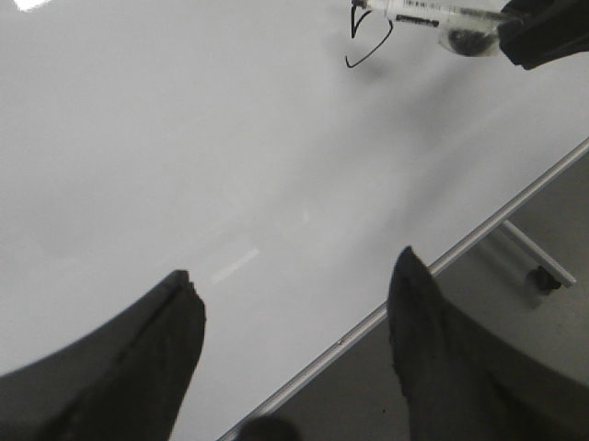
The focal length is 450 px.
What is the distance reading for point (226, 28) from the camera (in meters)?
0.294

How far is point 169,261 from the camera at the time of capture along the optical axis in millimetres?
319

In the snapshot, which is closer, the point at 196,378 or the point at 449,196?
the point at 196,378

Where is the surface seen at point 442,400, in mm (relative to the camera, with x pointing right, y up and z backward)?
(28, -38, -87)

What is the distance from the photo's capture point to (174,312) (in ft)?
0.330

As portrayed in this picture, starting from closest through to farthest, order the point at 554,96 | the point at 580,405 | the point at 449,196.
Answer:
the point at 580,405
the point at 449,196
the point at 554,96

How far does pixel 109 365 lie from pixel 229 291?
11.16 inches

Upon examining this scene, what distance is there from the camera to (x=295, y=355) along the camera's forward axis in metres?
0.411

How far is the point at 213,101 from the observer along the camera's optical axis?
0.994 feet

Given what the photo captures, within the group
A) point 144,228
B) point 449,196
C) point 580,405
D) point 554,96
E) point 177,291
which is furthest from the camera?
point 554,96

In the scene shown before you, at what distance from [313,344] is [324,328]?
0.018 m

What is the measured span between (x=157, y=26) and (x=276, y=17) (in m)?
0.079

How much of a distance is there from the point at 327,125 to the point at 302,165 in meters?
0.037

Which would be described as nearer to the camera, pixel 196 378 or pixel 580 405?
pixel 580 405

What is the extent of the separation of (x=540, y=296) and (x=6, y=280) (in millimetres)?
1200

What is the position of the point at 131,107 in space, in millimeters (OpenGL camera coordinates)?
(-101, 57, -278)

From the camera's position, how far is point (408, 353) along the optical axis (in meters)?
0.105

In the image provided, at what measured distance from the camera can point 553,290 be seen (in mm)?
1157

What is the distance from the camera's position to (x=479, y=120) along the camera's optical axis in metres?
0.440

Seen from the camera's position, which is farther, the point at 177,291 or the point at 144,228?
the point at 144,228

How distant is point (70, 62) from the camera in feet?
0.851

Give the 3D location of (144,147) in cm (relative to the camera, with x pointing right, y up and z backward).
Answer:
(-9.6, 3.3, -28.6)

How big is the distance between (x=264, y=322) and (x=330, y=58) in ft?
0.719
